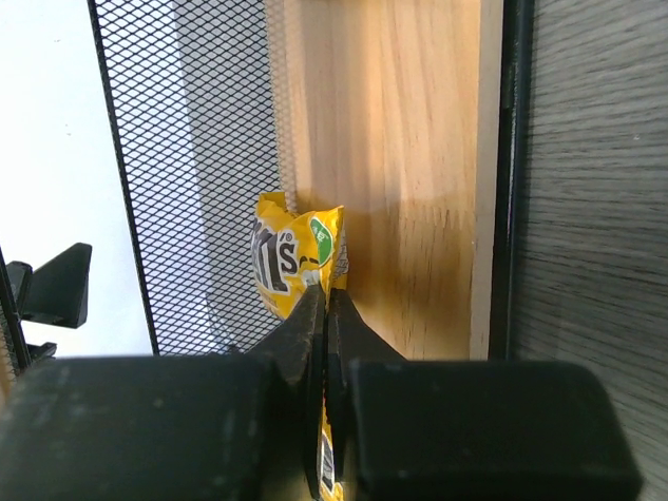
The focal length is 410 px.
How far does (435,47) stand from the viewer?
10.8cm

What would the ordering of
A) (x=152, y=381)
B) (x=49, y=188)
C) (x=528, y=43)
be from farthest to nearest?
1. (x=49, y=188)
2. (x=528, y=43)
3. (x=152, y=381)

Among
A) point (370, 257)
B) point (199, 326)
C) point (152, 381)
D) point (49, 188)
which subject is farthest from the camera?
point (199, 326)

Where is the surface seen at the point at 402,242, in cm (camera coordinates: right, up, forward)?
(2.2, 0.3, 13.5)

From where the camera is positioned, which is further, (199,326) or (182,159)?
(199,326)

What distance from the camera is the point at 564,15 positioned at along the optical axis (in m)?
0.09

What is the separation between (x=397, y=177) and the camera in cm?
13.2

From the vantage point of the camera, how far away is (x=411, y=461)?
0.110 ft

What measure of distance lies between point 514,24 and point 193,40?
52.8cm

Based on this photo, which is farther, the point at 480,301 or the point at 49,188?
the point at 49,188

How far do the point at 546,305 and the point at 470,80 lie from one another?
60 mm

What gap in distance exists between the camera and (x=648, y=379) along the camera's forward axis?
8.7cm

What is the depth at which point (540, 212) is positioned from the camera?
10.4 centimetres

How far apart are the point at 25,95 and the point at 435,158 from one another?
27.09 inches

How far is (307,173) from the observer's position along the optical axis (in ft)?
0.65

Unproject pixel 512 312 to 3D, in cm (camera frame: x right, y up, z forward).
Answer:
(5.0, -1.8, 11.5)

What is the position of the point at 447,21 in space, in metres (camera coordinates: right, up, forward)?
(0.029, 0.058, 0.103)

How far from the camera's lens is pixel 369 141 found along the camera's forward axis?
0.14 m

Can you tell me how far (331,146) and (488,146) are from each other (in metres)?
0.08

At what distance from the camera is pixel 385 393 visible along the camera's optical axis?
1.55 inches

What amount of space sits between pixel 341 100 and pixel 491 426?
0.475 ft

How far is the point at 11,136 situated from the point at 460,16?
698 mm

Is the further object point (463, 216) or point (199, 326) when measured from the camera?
point (199, 326)
